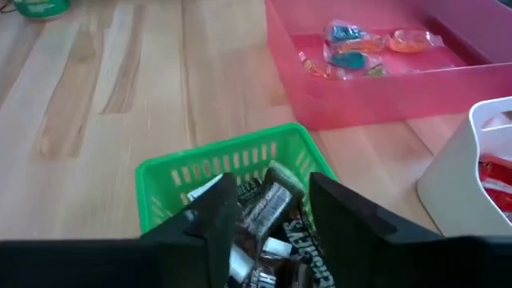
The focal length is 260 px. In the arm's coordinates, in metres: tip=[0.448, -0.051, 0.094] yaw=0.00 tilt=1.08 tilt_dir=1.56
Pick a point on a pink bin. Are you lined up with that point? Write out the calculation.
Pink bin: at (468, 79)
Where the gripper would land, going straight down: (271, 241)
Error right in the image ≈ 0.177 m
Error up in the image ≈ 0.133 m
Image right, in the arm's axes = (cos(yaw), sin(yaw)) = (cos(0.00), sin(0.00)) = (1.000, 0.000)
Image up, in the arm's axes = (-sin(yaw), cos(yaw)) = (0.000, 1.000)
Move = error right · image right + error up · image up = 0.177 · (1.000, 0.000) + 0.133 · (0.000, 1.000) = (0.177, 0.133) m
Goal = tip + move = (0.448, -0.051) + (0.177, 0.133) = (0.625, 0.082) m
Distance to move = √(0.177² + 0.133²) = 0.221 m
Lined up (within 0.02 m)? 0.221 ≥ 0.02, so no
